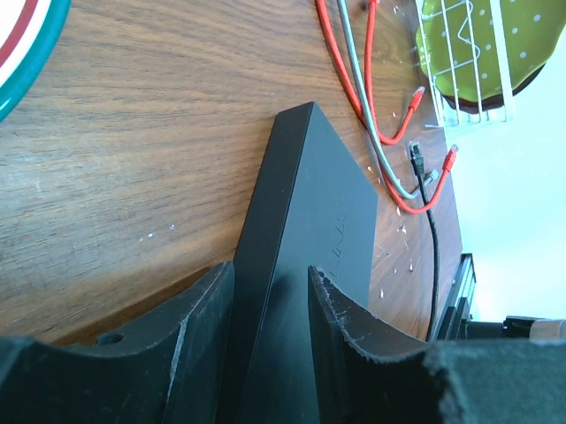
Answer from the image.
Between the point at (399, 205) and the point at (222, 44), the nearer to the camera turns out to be the point at (222, 44).
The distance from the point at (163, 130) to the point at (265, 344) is 0.093 m.
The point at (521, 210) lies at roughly 0.726 m from the camera.
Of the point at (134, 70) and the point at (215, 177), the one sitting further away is the point at (215, 177).
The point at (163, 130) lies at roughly 0.135 m from the camera.
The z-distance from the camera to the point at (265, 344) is 0.134 m.
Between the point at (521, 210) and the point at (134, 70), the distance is 0.816 m.
